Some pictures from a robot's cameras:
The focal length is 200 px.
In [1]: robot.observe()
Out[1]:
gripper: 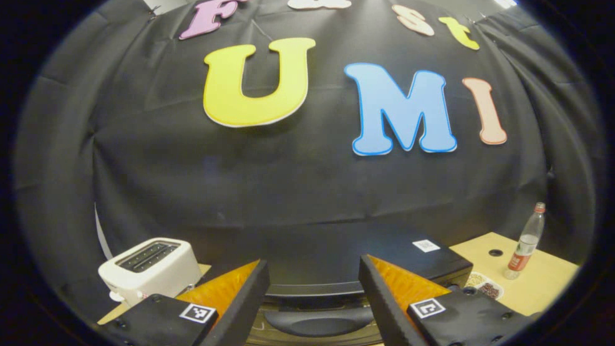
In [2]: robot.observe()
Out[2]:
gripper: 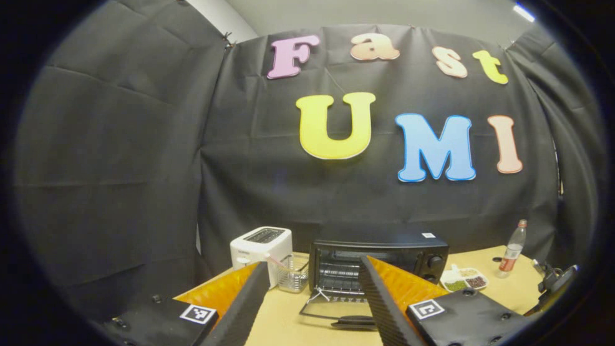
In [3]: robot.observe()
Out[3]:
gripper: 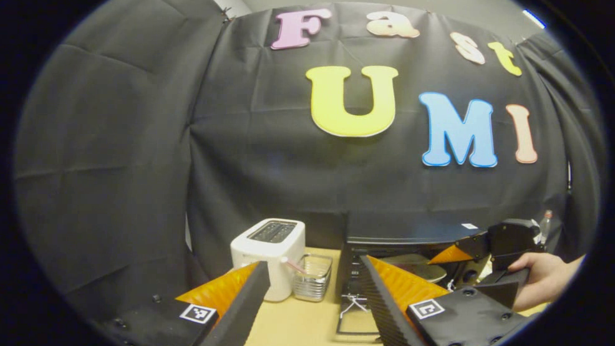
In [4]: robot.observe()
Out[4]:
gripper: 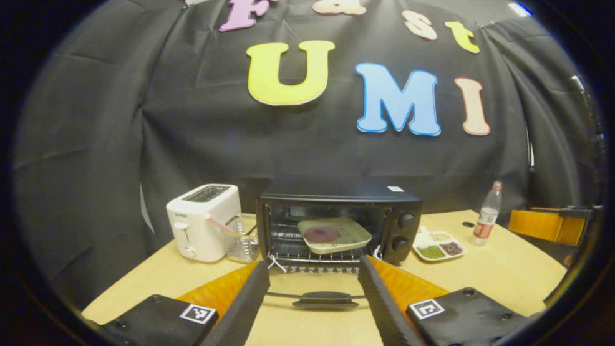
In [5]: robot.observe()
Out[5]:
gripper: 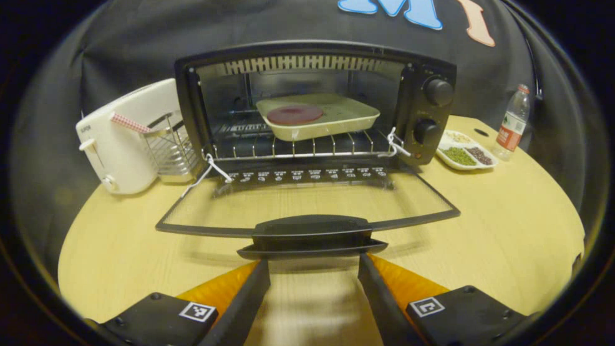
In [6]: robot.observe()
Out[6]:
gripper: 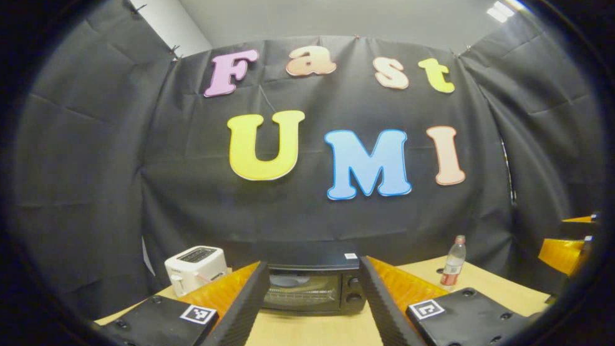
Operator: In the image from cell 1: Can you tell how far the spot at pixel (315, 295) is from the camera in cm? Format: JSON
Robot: {"estimate_cm": 17.1}
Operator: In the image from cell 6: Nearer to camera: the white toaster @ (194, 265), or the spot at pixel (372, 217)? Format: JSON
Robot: {"estimate": "white toaster @ (194, 265)"}
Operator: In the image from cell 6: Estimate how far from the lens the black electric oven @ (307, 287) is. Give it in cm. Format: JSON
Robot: {"estimate_cm": 42.9}
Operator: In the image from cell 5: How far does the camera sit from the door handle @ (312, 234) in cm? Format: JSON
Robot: {"estimate_cm": 12.4}
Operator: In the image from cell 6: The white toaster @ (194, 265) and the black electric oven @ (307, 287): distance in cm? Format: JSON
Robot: {"estimate_cm": 32.6}
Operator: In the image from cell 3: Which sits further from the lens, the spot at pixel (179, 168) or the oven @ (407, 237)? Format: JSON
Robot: {"estimate": "spot at pixel (179, 168)"}
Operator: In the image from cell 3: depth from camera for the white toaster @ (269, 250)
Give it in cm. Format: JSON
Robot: {"estimate_cm": 35.6}
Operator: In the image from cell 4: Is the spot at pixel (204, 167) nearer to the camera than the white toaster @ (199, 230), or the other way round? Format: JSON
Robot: {"estimate": "white toaster @ (199, 230)"}
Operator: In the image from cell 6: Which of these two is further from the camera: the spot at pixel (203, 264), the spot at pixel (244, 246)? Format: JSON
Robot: {"estimate": "spot at pixel (244, 246)"}
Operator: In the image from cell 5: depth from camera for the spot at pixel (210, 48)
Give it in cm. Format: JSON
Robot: {"estimate_cm": 38.9}
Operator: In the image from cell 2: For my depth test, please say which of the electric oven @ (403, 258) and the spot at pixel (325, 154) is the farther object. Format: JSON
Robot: {"estimate": "spot at pixel (325, 154)"}
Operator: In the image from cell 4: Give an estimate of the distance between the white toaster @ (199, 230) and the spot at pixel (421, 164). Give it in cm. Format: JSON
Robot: {"estimate_cm": 77.8}
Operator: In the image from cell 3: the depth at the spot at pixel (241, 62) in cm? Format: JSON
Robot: {"estimate_cm": 76.4}
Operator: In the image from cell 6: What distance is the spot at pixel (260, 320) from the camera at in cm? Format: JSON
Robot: {"estimate_cm": 38.1}
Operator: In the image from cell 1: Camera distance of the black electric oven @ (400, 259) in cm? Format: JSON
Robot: {"estimate_cm": 22.5}
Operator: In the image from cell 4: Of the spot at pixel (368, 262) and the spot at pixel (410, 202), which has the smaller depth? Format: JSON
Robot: {"estimate": "spot at pixel (368, 262)"}
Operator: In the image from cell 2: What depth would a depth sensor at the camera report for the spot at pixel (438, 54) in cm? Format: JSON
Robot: {"estimate_cm": 71.1}
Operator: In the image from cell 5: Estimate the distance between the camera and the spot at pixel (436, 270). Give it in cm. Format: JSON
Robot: {"estimate_cm": 14.9}
